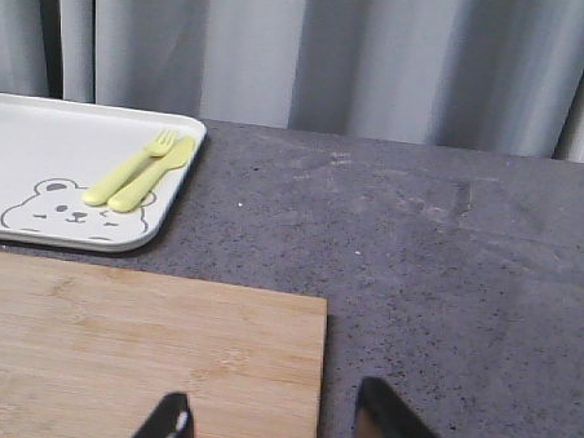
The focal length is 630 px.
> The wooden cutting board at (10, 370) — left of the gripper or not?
yes
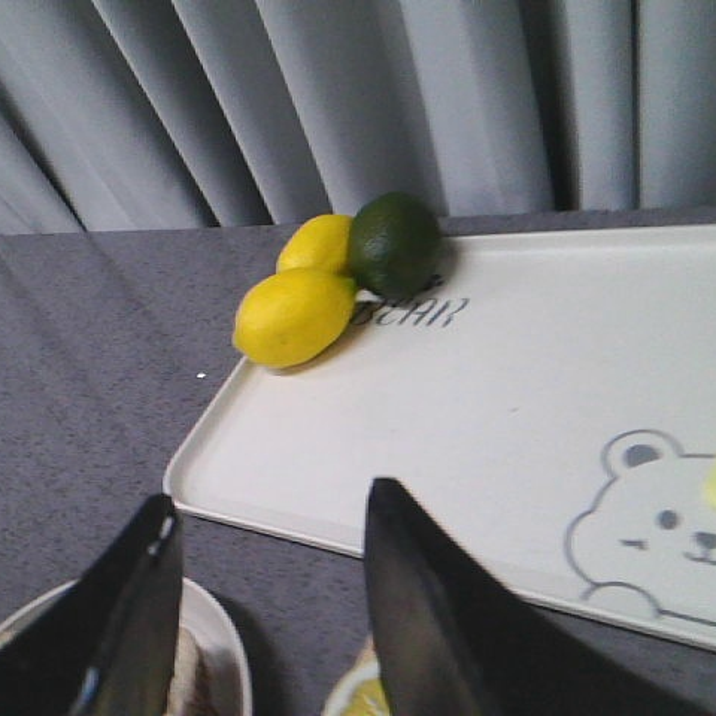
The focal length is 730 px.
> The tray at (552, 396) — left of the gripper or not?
no
